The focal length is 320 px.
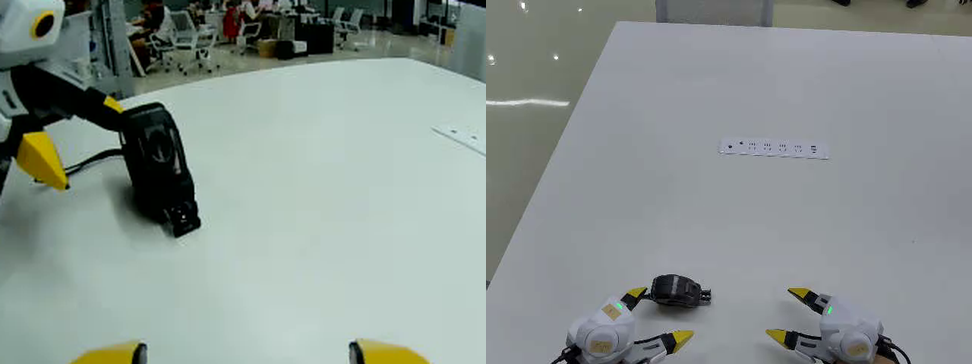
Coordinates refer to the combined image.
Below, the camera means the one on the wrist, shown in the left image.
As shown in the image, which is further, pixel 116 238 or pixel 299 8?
pixel 299 8

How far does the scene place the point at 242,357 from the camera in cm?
15.7

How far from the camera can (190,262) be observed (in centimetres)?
22.2

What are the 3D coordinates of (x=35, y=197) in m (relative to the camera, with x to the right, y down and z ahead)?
(-0.241, 0.013, 0.317)

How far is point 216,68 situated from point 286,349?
410.9cm

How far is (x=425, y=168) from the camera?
0.32m

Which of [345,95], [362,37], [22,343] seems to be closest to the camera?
[22,343]

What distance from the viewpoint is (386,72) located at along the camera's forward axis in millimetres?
761

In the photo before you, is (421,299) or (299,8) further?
(299,8)

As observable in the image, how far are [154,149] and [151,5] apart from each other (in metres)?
4.49

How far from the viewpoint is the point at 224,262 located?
0.22 meters

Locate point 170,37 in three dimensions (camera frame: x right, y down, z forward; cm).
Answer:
(-91.9, -186.5, 374.3)

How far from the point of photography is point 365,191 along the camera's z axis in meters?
0.29

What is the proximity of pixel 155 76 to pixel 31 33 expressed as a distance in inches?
160.23

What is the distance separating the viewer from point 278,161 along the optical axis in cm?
34.5

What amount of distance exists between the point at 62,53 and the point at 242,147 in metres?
1.11

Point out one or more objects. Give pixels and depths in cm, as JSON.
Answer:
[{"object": "tape measure", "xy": [160, 166], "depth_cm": 25.0}]

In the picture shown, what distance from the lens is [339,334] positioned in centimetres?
16.5
